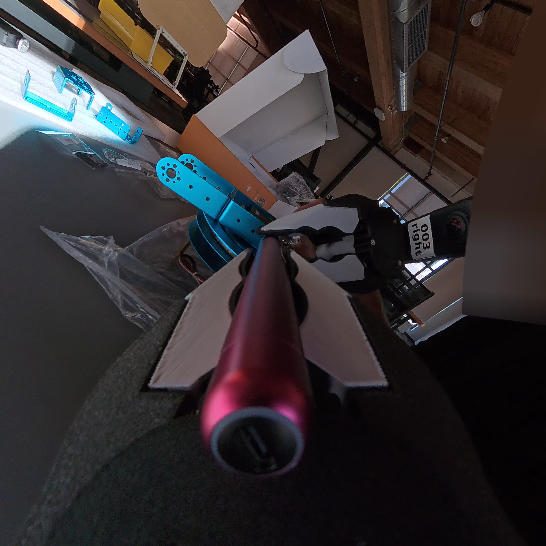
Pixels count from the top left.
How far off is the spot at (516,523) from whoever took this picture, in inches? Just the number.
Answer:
6.4
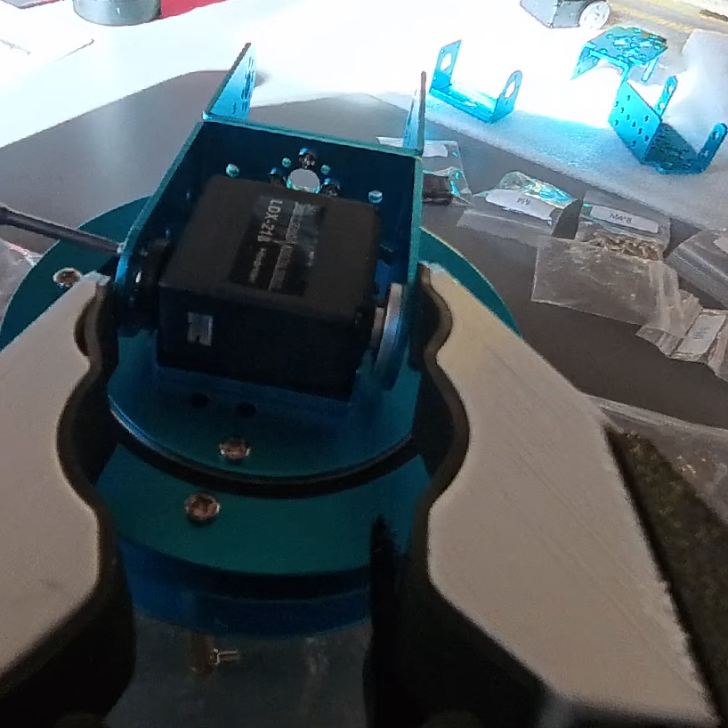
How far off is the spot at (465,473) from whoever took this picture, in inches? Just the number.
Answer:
3.5
